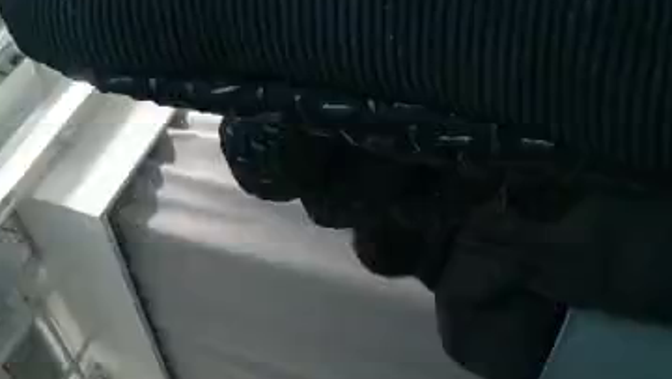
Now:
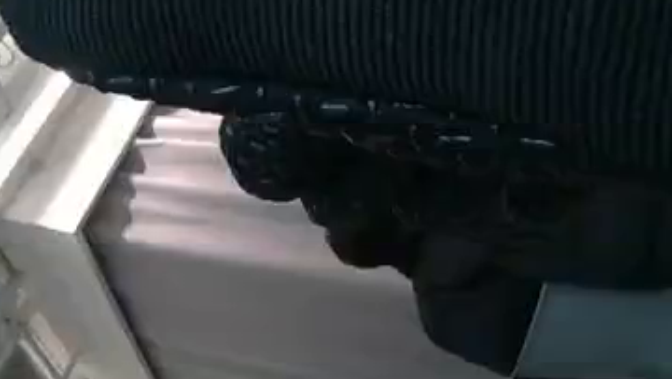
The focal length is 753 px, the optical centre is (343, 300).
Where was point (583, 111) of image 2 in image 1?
on the gripper
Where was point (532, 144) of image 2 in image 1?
on the gripper
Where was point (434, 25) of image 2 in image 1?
on the gripper
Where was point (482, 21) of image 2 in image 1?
on the gripper
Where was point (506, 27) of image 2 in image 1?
on the gripper
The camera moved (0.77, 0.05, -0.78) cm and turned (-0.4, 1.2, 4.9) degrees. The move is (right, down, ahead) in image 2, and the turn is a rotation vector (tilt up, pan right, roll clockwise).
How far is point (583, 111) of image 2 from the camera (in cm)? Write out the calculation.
In image 1: it moves with the camera, so can't triangulate
Depth by eye ≈ 5.6 cm
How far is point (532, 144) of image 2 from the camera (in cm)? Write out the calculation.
In image 1: it moves with the camera, so can't triangulate
Depth by eye ≈ 6.1 cm
